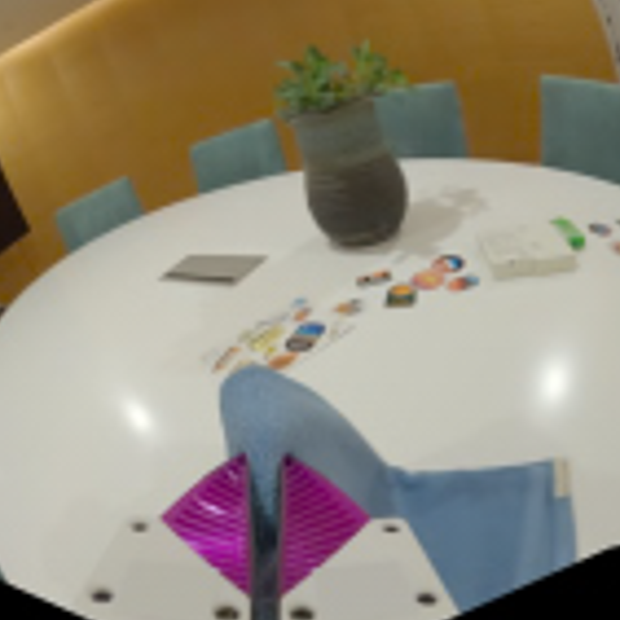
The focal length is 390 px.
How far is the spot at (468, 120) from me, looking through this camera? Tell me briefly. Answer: Around 2.26 metres.
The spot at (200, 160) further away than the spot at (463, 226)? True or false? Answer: True
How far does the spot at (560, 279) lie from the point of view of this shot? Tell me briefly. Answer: Close to 0.49 metres.
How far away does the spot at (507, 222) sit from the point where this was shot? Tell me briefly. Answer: 0.67 metres, roughly.
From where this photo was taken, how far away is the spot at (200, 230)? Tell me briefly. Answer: About 1.22 metres from the camera.
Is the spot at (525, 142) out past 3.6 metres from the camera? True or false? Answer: False
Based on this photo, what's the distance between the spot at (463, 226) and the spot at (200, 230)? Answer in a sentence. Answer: It's about 0.85 metres.
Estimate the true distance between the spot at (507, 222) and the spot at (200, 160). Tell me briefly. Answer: 1.65 metres or so.
